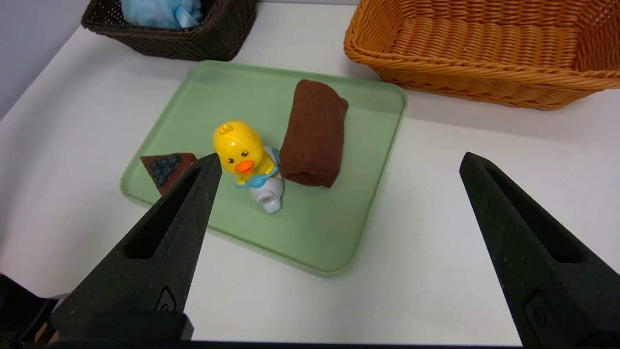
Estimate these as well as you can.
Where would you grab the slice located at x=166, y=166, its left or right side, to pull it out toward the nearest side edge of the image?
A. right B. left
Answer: B.
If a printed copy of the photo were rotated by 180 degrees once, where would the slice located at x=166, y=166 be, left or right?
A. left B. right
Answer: B.
